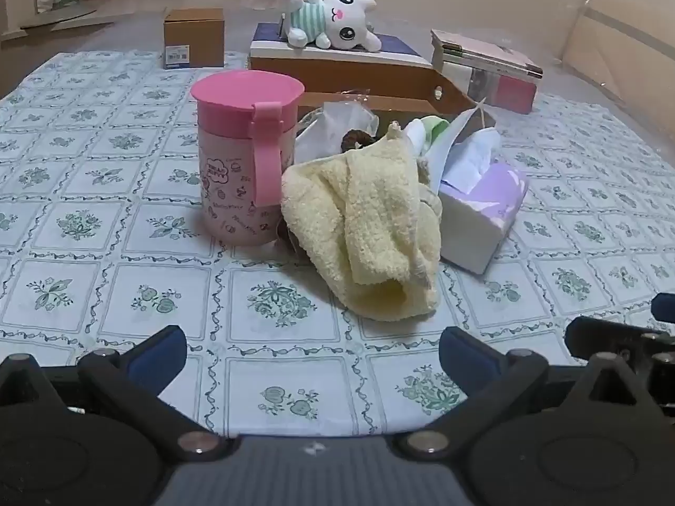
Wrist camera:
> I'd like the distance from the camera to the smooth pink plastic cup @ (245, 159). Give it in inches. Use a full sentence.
In camera coordinates, the smooth pink plastic cup @ (245, 159) has a depth of 11.6 inches.
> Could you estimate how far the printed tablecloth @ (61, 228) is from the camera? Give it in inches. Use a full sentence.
The estimated depth of the printed tablecloth @ (61, 228) from the camera is 12.9 inches.
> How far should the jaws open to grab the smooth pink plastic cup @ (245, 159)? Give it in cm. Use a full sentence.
Side to side, the width of the smooth pink plastic cup @ (245, 159) is about 7.6 centimetres.
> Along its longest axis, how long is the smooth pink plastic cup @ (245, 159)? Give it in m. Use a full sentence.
The object referred to as the smooth pink plastic cup @ (245, 159) is roughly 0.154 metres long.
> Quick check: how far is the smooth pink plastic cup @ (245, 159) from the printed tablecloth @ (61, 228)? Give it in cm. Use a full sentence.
A straight line from the smooth pink plastic cup @ (245, 159) to the printed tablecloth @ (61, 228) would be 20.4 centimetres long.
